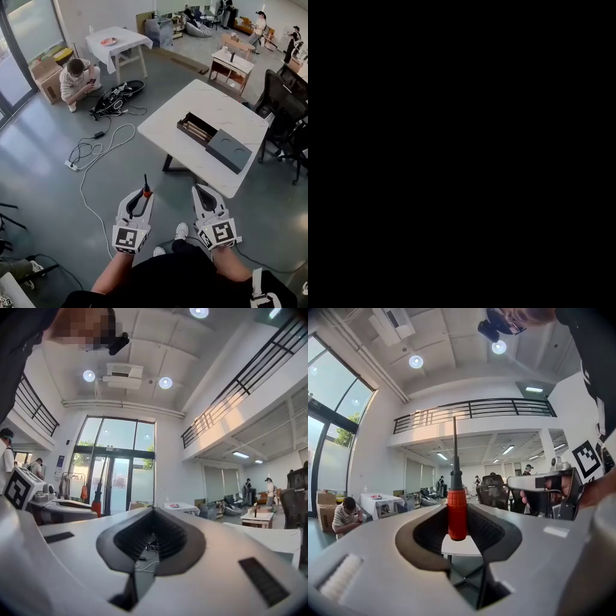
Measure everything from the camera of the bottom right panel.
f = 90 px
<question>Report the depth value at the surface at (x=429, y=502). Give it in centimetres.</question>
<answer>The camera is 477.4 cm from the surface at (x=429, y=502).</answer>
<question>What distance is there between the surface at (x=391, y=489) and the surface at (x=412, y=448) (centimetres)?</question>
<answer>approx 205.7 cm</answer>
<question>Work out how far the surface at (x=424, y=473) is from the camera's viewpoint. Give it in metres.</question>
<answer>I'd estimate 5.961 m.</answer>
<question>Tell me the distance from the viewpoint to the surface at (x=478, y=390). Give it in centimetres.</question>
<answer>Maybe 305.8 cm.</answer>
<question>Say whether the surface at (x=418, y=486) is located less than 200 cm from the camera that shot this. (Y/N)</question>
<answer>N.</answer>
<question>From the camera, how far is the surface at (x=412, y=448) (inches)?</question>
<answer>Maybe 155.5 in.</answer>
